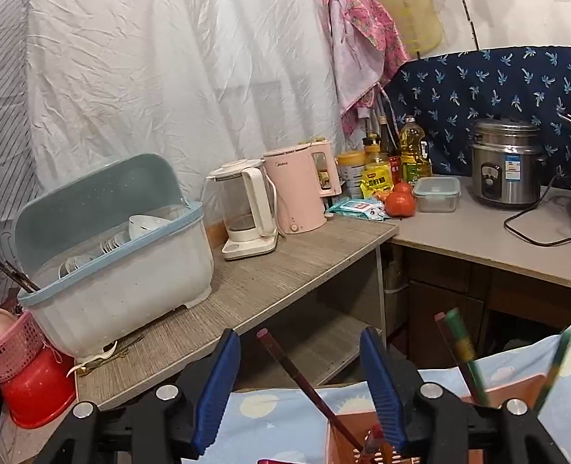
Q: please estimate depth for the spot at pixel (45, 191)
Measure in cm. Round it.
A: Roughly 56 centimetres.
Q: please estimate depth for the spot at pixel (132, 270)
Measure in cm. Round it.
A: Roughly 47 centimetres.
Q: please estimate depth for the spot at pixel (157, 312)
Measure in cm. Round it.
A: Roughly 53 centimetres.
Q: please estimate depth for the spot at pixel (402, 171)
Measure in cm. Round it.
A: Roughly 103 centimetres.
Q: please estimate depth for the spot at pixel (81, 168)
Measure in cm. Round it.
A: Roughly 61 centimetres.
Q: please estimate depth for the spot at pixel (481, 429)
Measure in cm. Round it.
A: Roughly 6 centimetres.
